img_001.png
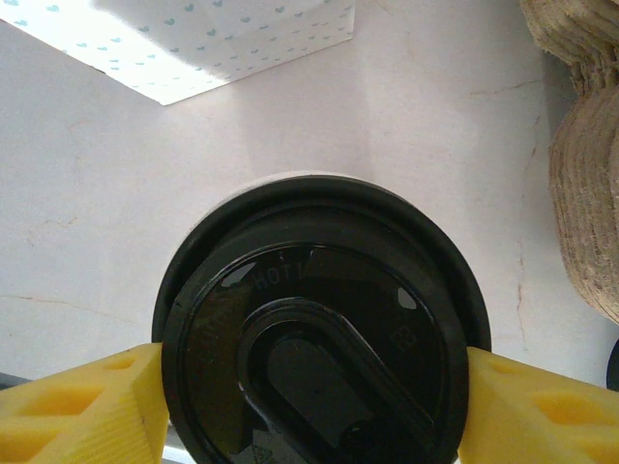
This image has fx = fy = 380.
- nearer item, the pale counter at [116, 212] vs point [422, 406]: Point [422, 406].
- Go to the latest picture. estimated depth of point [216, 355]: 8.6 centimeters.
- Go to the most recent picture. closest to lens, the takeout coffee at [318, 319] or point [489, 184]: The takeout coffee at [318, 319].
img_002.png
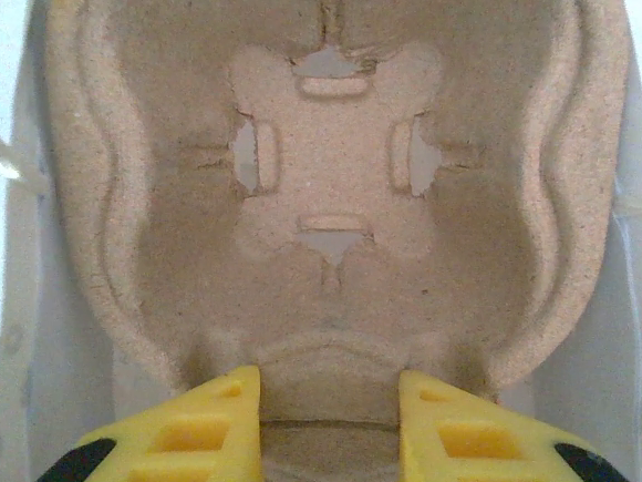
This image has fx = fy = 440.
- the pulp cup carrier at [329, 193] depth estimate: 12.2 centimeters.
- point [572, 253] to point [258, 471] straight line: 6.8 centimeters.
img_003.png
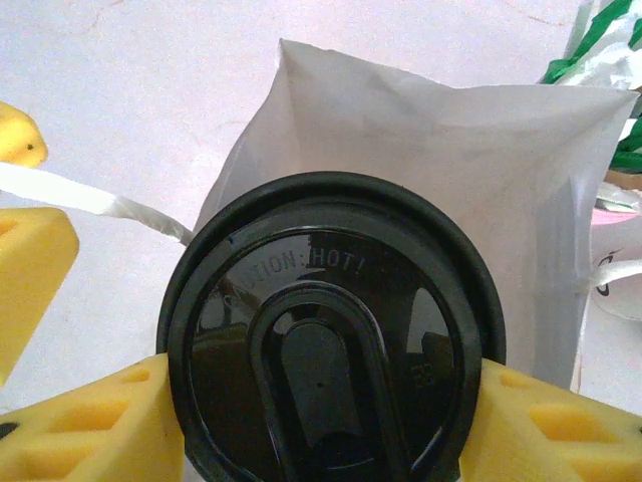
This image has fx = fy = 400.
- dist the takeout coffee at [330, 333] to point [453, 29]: 44.4 centimeters.
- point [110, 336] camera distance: 36.1 centimeters.
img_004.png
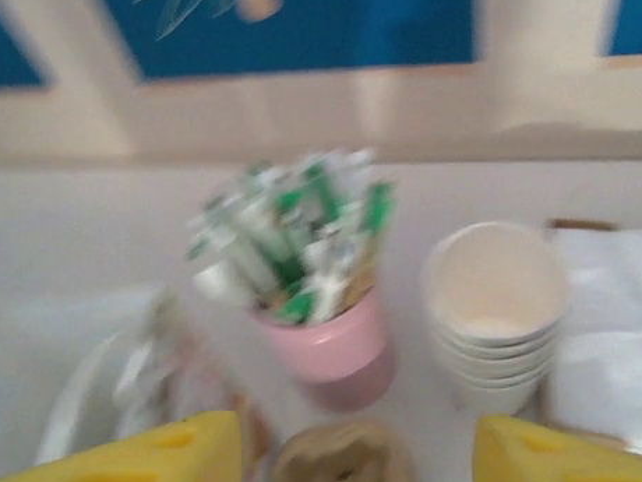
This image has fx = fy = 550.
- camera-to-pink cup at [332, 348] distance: 41.4 centimeters.
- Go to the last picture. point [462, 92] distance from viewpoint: 61.8 centimeters.
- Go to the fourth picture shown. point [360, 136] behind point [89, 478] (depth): 62.7 centimeters.
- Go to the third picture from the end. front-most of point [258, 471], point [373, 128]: Point [258, 471].
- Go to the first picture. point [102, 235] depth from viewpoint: 22.4 centimeters.
